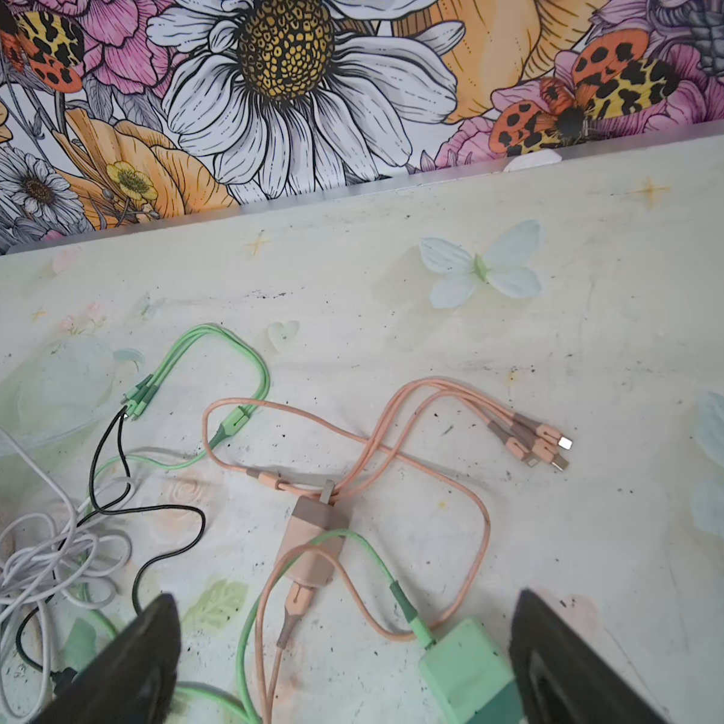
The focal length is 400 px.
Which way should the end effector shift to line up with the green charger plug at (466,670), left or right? Right
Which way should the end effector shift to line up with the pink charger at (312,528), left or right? Left
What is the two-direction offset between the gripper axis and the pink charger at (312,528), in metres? 0.017 m to the left, 0.099 m down
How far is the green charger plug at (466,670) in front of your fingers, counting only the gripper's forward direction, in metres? Roughly 0.061 m
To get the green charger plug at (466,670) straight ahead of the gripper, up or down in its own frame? Down
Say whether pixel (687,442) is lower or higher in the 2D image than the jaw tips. Higher
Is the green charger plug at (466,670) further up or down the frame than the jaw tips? Down
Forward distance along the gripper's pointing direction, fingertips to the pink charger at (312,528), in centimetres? Roughly 12.3 cm
